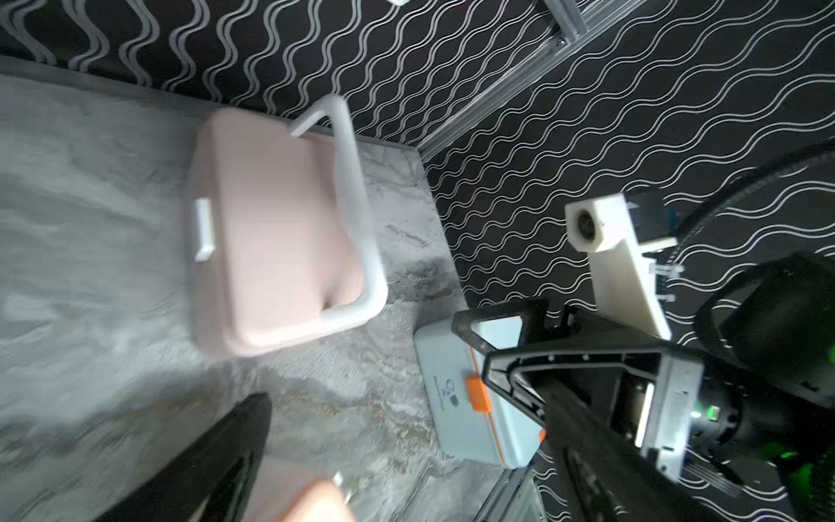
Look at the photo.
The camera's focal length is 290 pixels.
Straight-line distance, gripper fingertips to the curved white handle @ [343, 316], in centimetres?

About 19.9 cm from the curved white handle @ [343, 316].

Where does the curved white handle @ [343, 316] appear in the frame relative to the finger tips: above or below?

The curved white handle @ [343, 316] appears above the finger tips in the frame.

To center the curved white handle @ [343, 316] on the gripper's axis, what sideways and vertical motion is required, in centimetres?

The in-plane displacement from the gripper axis to the curved white handle @ [343, 316] amounts to 6.6 cm to the left and 9.5 cm down.

